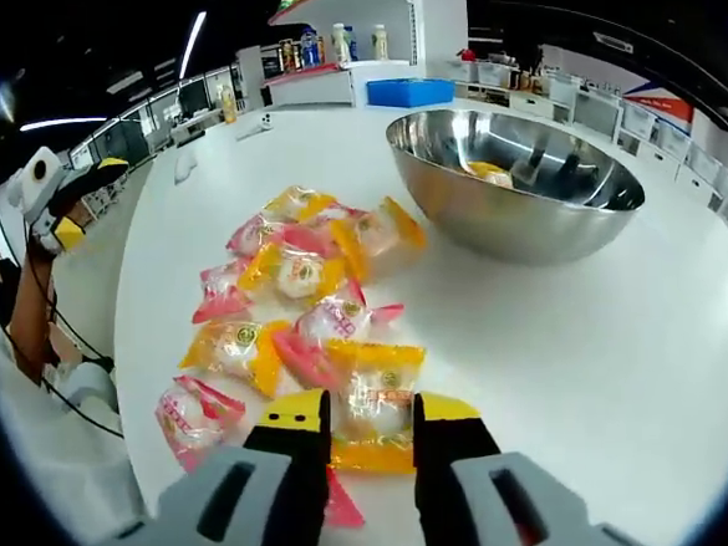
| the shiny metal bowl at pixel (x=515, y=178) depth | 20.4 centimeters |
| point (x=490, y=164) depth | 21.7 centimeters |
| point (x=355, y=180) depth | 31.2 centimeters |
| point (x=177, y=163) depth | 46.1 centimeters |
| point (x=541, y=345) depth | 13.2 centimeters |
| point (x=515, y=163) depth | 19.9 centimeters |
